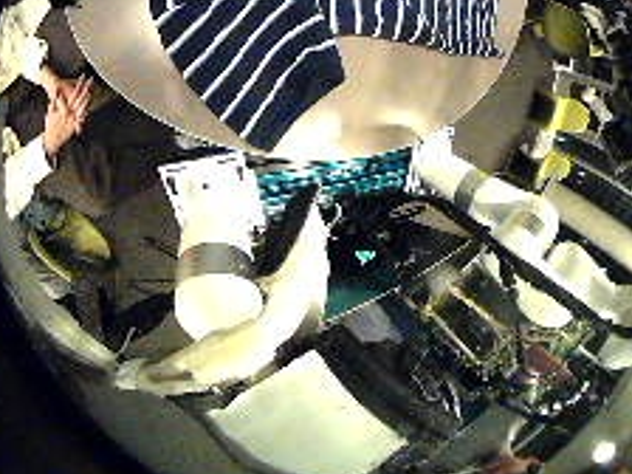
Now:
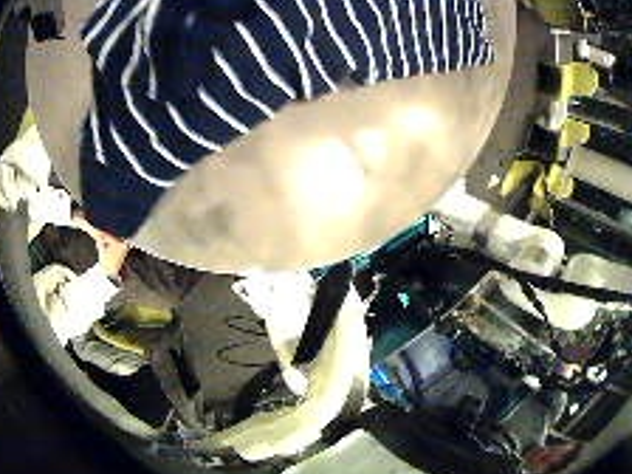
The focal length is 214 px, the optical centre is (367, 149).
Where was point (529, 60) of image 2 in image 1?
[525, 88]
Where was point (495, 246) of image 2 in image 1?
[478, 208]
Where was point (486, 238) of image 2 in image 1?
[470, 197]
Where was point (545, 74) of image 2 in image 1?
[539, 102]
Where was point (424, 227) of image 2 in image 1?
[399, 182]
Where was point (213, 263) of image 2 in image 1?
[147, 98]
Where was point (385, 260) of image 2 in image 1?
[349, 205]
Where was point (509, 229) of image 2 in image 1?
[497, 192]
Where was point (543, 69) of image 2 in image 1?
[537, 97]
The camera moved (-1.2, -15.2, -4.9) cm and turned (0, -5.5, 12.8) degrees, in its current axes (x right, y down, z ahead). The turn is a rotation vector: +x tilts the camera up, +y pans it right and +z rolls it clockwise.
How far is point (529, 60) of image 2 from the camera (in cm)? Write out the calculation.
Match in image 1: (525, 88)
Lens distortion: too large to triangulate
Depth by eye ≈ 199.0 cm
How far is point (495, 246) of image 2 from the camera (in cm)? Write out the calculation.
Match in image 1: (478, 208)
Lens distortion: too large to triangulate
Depth by eye ≈ 39.3 cm
